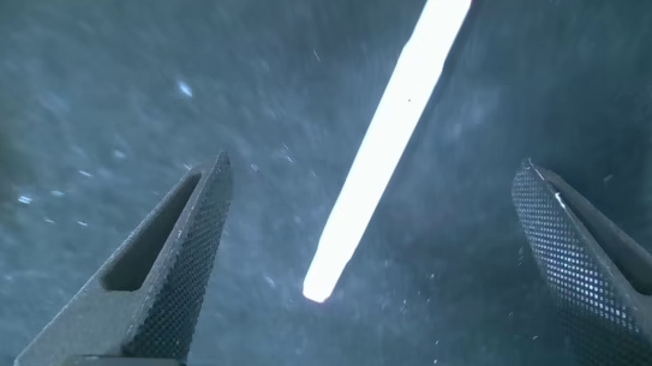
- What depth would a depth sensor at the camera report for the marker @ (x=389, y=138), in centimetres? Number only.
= 15.5
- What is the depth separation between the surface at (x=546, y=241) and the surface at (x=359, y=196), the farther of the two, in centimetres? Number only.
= 6.1
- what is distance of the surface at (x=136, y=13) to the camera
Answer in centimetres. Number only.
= 16.6
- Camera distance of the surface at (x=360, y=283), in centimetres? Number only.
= 19.9
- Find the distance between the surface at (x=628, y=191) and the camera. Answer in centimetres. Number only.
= 15.6
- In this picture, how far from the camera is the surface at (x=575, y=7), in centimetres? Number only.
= 13.5
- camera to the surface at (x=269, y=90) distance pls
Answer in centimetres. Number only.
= 16.8
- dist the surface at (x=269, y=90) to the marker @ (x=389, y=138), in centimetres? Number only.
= 5.5
